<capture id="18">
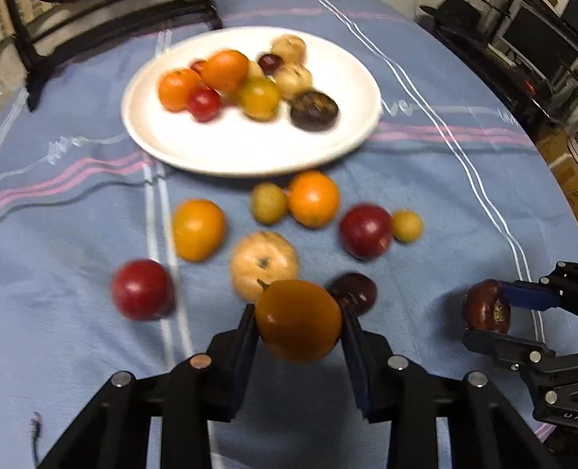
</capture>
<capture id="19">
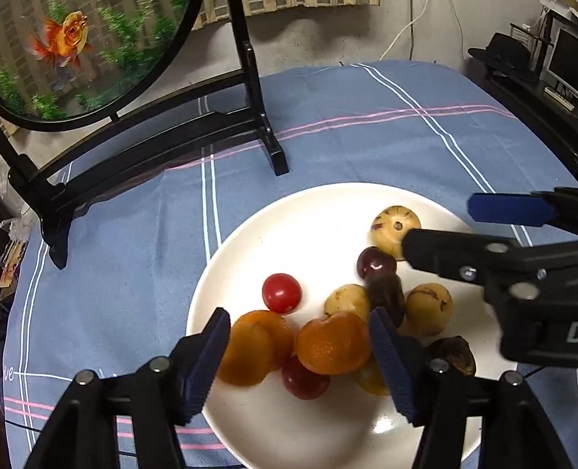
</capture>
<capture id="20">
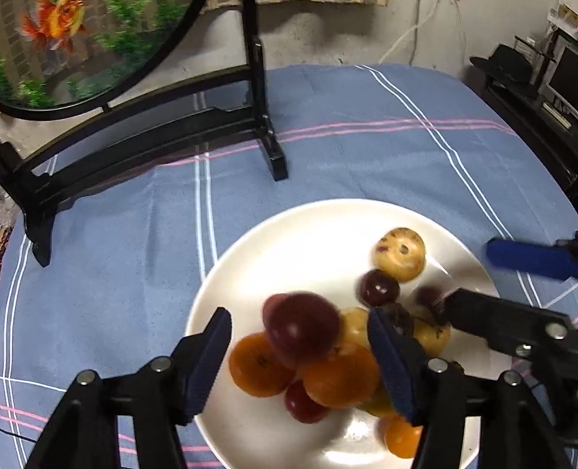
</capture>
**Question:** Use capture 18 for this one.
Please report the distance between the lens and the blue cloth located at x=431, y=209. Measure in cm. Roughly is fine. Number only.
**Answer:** 22

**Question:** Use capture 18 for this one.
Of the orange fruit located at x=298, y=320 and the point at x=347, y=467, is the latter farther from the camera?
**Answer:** yes

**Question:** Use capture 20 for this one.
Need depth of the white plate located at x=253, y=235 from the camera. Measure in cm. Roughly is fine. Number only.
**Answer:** 22

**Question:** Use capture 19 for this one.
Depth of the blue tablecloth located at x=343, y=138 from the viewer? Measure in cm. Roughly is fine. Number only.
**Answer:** 33

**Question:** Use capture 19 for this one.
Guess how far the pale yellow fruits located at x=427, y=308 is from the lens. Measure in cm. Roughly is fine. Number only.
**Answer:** 17

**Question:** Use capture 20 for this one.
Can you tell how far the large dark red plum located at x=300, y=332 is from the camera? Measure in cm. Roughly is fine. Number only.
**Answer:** 13

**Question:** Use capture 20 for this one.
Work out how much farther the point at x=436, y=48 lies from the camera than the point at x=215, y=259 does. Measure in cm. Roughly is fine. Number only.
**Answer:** 55

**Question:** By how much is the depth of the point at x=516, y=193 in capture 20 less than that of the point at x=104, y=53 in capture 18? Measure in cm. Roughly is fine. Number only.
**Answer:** 5

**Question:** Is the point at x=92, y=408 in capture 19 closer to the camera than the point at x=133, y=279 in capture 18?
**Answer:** yes

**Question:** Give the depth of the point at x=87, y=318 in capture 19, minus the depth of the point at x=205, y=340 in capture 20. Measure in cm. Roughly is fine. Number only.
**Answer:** 14

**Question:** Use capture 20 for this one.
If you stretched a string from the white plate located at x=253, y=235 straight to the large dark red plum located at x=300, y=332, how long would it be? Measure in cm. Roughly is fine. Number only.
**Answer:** 11

